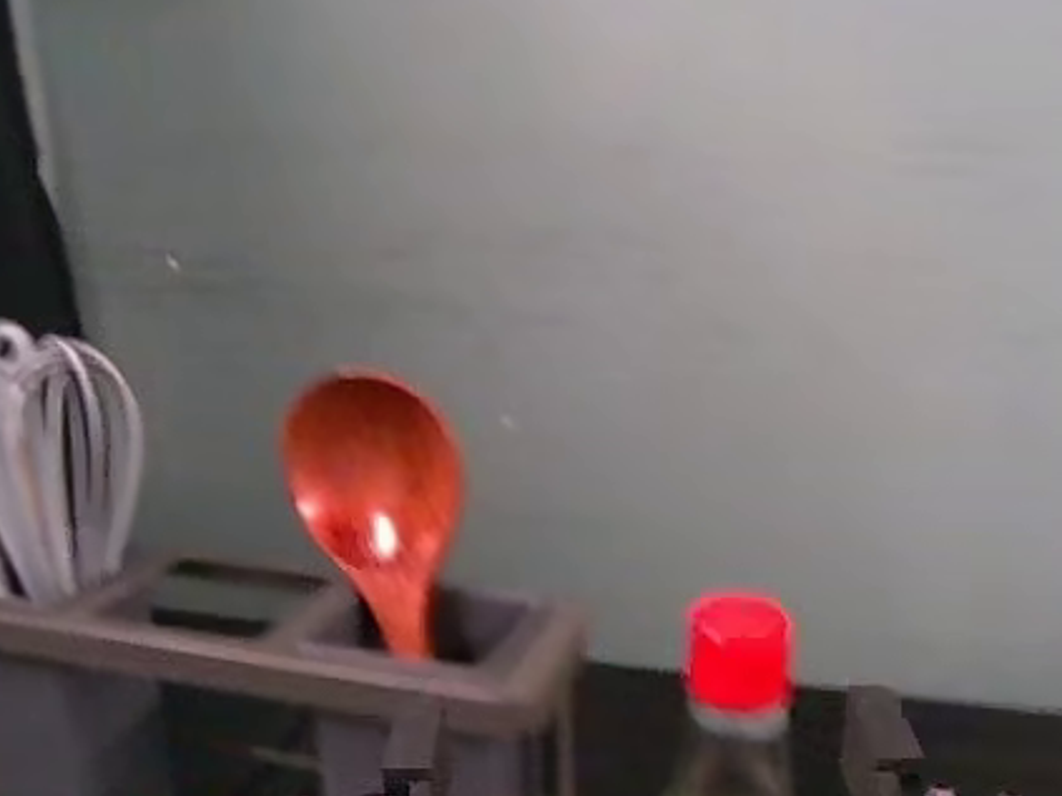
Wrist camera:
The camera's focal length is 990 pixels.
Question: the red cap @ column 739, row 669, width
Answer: 2.8 cm.

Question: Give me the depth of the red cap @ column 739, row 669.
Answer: 27.1 cm.

